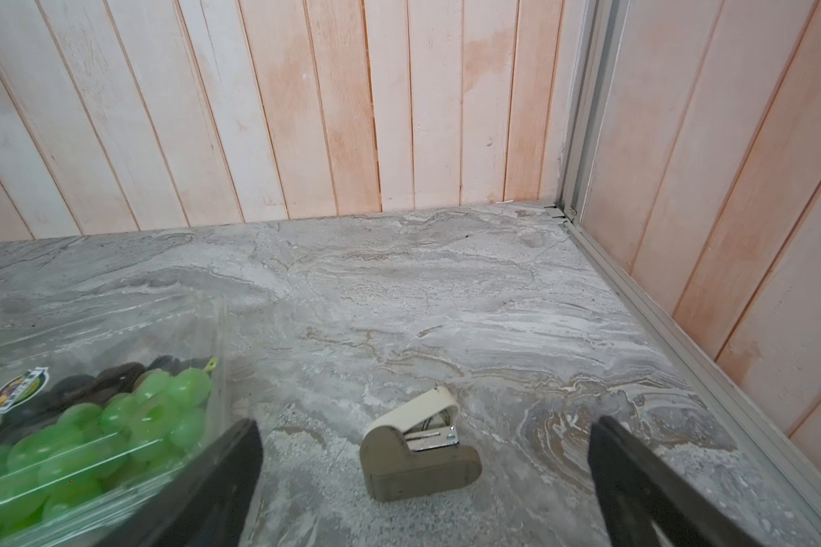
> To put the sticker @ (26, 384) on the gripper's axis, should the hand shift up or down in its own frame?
down
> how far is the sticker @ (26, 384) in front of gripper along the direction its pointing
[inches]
3.5 inches
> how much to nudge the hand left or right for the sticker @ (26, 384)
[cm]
25.0 centimeters left
